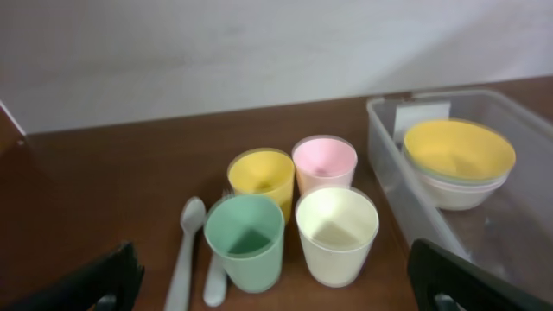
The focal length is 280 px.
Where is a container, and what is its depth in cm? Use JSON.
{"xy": [498, 233], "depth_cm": 32.3}
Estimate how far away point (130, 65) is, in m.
0.56
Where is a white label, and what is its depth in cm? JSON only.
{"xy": [413, 113], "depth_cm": 41.2}
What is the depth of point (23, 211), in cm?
43.3
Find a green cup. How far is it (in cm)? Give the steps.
Location: (244, 224)
Edges: (244, 194), (244, 290)
Apparent size = 290 - 194 = 96 px
True size ~ 9.8 cm
Depth = focal length * true size / apparent size = 280 * 9.8 / 96 = 28.6 cm
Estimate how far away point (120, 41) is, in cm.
53.8
